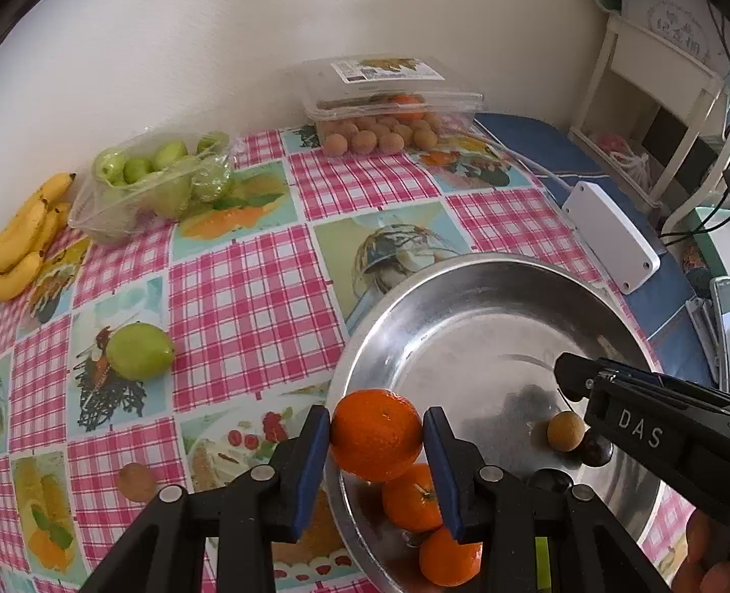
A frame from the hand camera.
Query: Of pixel (233,117) and pixel (586,361), is the latter farther from the camera?
Result: no
Query: depth check: pixel (431,145) beyond pixel (176,451)?
Result: yes
Query: Based on this photo, what's the distance between pixel (233,117) and pixel (382,142) in metres? Round it.
Result: ~0.19 m
Query: Work out how far pixel (431,198) is from the camera's viewpoint. Report lengths in metres. Round it.
Result: ~0.27 m
Query: Can you tell how far pixel (382,142) is from the camera in metres? Round it.
Result: ~0.31 m
Query: Could you tell me how far apart pixel (431,198) and pixel (431,145) really are in metres? Round it.
Result: ~0.09 m
